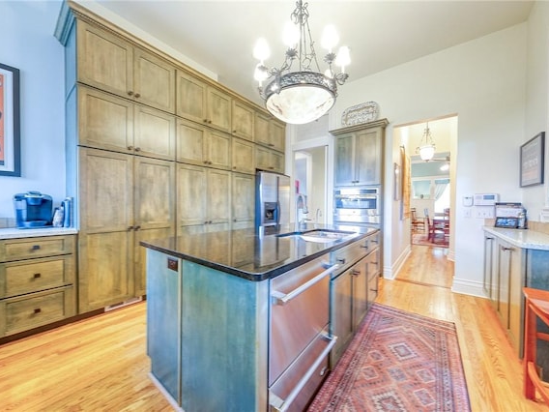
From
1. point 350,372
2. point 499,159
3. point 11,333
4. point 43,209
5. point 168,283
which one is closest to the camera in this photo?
point 168,283

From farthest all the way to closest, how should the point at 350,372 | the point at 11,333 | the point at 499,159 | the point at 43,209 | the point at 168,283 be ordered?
the point at 499,159, the point at 43,209, the point at 11,333, the point at 350,372, the point at 168,283

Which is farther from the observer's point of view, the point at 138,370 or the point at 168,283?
the point at 138,370

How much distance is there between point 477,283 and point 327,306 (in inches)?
111

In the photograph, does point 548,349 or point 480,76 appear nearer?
point 548,349

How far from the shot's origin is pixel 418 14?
8.60 feet

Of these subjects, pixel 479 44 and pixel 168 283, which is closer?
pixel 168 283

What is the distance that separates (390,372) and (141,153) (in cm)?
306

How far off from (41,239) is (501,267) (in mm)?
4092

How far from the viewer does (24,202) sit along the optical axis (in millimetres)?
2079

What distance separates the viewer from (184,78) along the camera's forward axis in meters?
2.94

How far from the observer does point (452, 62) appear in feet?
10.4

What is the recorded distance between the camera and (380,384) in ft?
4.72

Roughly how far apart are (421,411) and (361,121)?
3791 millimetres

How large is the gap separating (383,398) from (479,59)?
4096 mm

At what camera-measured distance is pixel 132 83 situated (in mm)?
2454

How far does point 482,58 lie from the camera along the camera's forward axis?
2.97 metres

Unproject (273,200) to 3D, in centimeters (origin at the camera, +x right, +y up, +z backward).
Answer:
(-3, 11, -439)

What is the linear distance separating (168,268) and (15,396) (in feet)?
4.04

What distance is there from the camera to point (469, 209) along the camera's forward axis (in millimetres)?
3045

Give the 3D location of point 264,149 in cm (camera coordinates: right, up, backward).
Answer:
(-20, 110, -433)

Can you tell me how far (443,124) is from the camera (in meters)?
5.69

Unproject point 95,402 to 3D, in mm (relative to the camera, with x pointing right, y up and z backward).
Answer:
(-1034, -1133, -1287)
